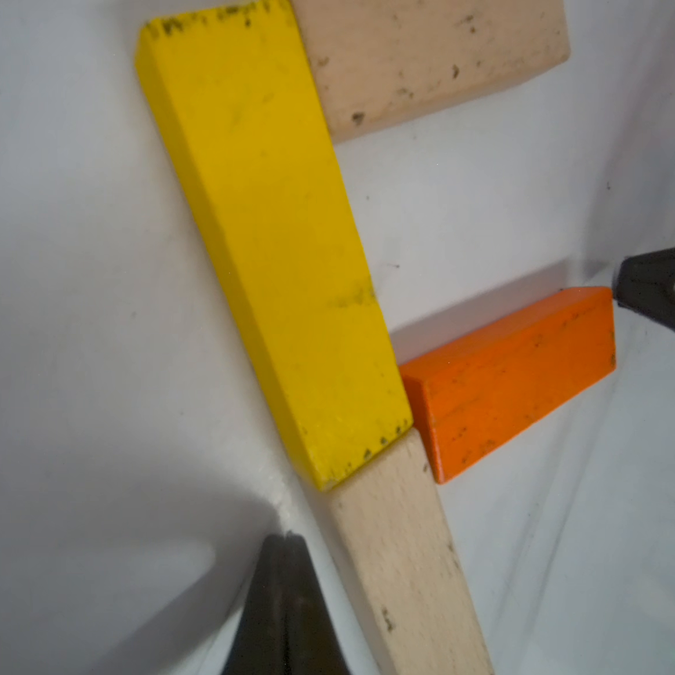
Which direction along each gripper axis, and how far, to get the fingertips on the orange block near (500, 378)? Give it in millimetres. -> right 60 millimetres, up 30 millimetres, forward 30 millimetres
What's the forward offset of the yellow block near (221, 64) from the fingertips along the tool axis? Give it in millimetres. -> 17 millimetres
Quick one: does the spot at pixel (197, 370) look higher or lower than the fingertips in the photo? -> higher
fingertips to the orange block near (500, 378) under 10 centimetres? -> yes
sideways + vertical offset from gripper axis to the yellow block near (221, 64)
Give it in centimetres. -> left 1.1 centimetres, up 9.7 centimetres
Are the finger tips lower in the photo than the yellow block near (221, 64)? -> yes
